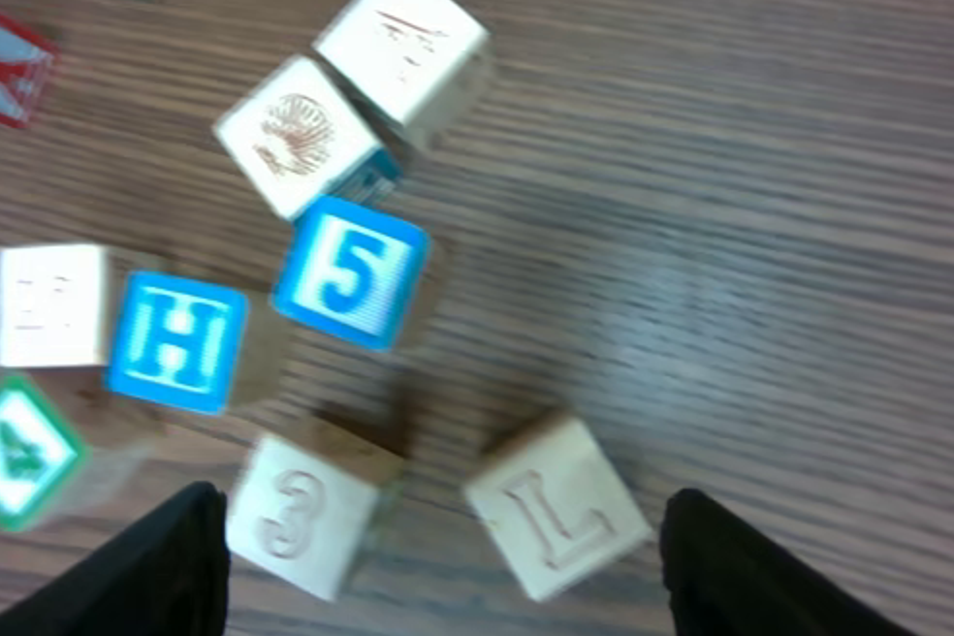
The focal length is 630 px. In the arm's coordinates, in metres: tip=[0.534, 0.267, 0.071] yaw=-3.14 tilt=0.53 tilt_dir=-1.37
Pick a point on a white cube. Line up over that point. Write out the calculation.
White cube: at (549, 497)
Where the gripper would land: (483, 462)
Error right in the picture ≈ 0.015 m
Error up in the picture ≈ -0.007 m
Picture right, in the arm's axes = (cos(yaw), sin(yaw)) = (cos(-3.14), sin(-3.14)) = (-1.000, -0.002)
Picture up, in the arm's axes = (-sin(yaw), cos(yaw)) = (0.002, -1.000)
Move = error right × picture right + error up × picture up = 0.015 × (-1.000, -0.002) + (-0.007) × (0.002, -1.000) = (-0.015, 0.007) m
New position = tip + move = (0.534, 0.267) + (-0.015, 0.007) = (0.519, 0.274) m
Distance to move = √((-0.015)² + 0.007²) = 0.017 m
Lined up already (within 0.02 m)? 0.017 < 0.02, so yes
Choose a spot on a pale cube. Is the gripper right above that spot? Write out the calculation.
Pale cube: at (408, 45)
Where the gripper would land: (483, 462)
Error right in the picture ≈ -0.018 m
Error up in the picture ≈ 0.097 m
Picture right, in the arm's axes = (cos(yaw), sin(yaw)) = (cos(-3.14), sin(-3.14)) = (-1.000, -0.002)
Picture up, in the arm's axes = (-sin(yaw), cos(yaw)) = (0.002, -1.000)
Move = error right × picture right + error up × picture up = -0.018 × (-1.000, -0.002) + 0.097 × (0.002, -1.000) = (0.018, -0.097) m
New position = tip + move = (0.534, 0.267) + (0.018, -0.097) = (0.552, 0.170) m
Distance to move = √(0.018² + (-0.097)²) = 0.099 m
Lined up (within 0.02 m)? 0.099 ≥ 0.02, so no
